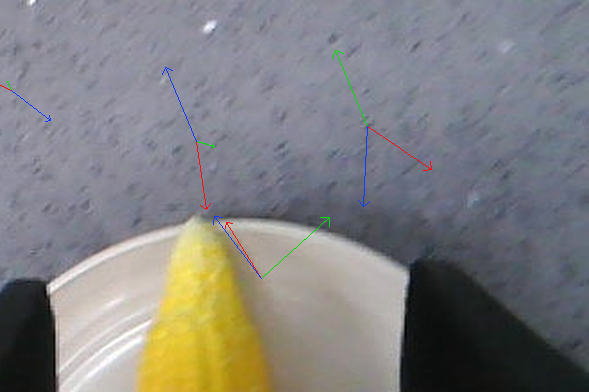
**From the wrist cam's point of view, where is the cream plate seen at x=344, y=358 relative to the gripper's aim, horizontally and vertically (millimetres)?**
right by 40, down by 108

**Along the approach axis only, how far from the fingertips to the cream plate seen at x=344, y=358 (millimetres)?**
133

